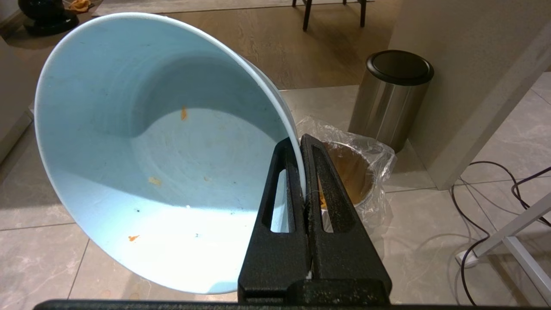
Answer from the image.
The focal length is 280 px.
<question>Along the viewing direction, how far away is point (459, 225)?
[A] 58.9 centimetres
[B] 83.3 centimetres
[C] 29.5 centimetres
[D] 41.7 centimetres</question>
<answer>[B] 83.3 centimetres</answer>
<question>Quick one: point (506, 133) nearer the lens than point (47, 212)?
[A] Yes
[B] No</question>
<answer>[B] No</answer>
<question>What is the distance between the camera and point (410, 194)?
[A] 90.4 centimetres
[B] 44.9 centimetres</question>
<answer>[A] 90.4 centimetres</answer>
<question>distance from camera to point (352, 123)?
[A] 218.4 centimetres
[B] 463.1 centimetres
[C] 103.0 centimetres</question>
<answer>[C] 103.0 centimetres</answer>
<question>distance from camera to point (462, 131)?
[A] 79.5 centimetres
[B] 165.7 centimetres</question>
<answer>[A] 79.5 centimetres</answer>
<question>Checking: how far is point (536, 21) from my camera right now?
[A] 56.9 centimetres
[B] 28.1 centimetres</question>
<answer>[A] 56.9 centimetres</answer>
